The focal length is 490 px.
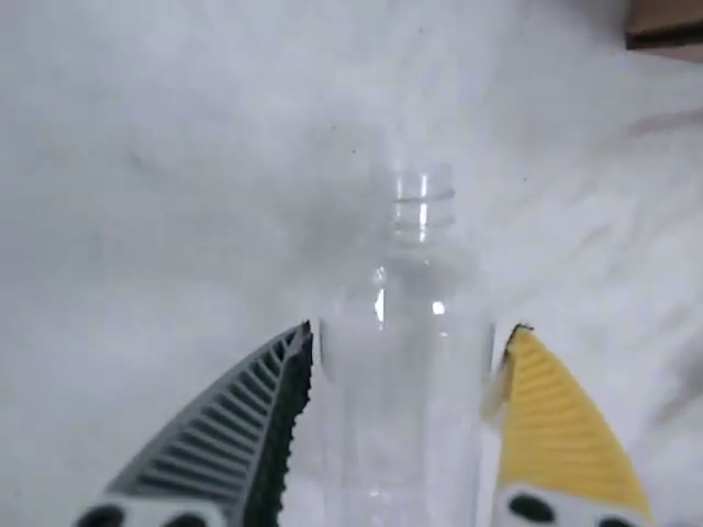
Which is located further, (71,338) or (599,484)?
(71,338)

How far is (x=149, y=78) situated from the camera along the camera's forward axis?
0.422ft

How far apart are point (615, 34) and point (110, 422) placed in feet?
0.595

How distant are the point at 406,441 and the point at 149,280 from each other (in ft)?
0.289

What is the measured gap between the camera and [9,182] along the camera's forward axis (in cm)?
13.6

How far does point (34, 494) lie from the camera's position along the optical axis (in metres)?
0.166

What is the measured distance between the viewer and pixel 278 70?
5.03 inches

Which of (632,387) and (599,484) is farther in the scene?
(632,387)

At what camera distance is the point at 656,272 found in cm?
14.2

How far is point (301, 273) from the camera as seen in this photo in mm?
143

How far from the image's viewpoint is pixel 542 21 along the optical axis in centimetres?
12.4

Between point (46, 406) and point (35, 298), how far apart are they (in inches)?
1.43

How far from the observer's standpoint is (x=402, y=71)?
0.419ft

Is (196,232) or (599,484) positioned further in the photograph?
(196,232)

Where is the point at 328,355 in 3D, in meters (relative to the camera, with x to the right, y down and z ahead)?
(-0.007, 0.025, 0.141)

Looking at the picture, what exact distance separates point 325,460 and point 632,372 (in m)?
0.097

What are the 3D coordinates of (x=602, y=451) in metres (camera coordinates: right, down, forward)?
(0.044, 0.032, 0.087)
